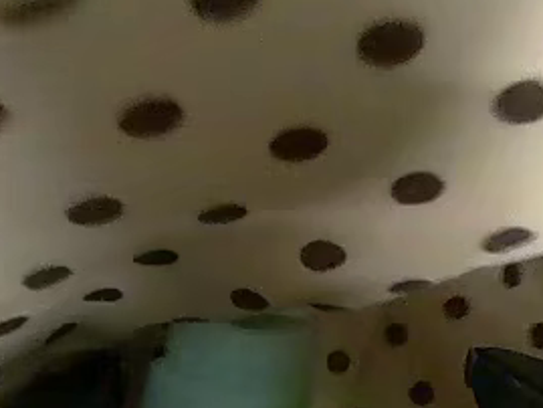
What depth would a depth sensor at the camera report for the surface at [497, 156]? Roughly is fine. 7 cm
Tell me how much more distant the surface at [83, 330] is than the surface at [328, 136]. Roughly is fine. 2 cm
How far off is the surface at [420, 384] from whoever took this picture? Roughly is fine. 12 cm
Is the surface at [15, 338] less than 10 cm out from the lens? Answer yes or no. yes
How long would a straight line from the surface at [390, 267] to the surface at [497, 156] be? Roughly is fine. 2 cm
What distance is the surface at [489, 200] from the camera at? Roughly is fine. 7 cm
Could you check if the surface at [390, 267] is closer to the camera than 4.2 cm? Answer yes or no. no
The surface at [83, 330] from the surface at [489, 200], distance? Roughly is fine. 4 cm
